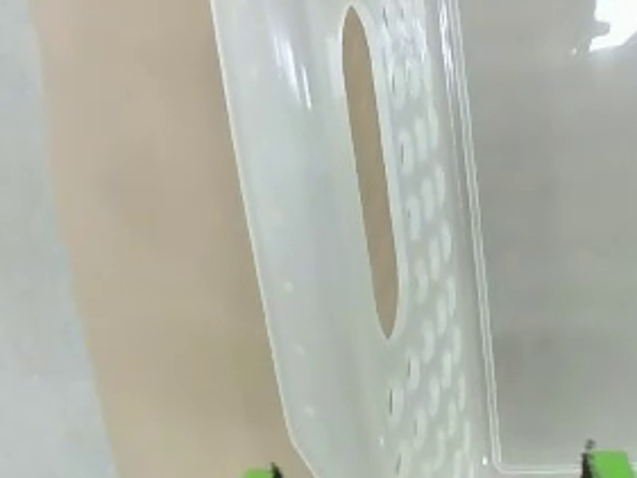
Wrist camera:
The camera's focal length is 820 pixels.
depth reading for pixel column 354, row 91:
18.1 centimeters
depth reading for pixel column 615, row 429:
18.9 centimeters
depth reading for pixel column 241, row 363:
21.2 centimeters
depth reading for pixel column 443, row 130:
17.7 centimeters
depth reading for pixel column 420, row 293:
17.1 centimeters
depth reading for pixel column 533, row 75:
16.8 centimeters
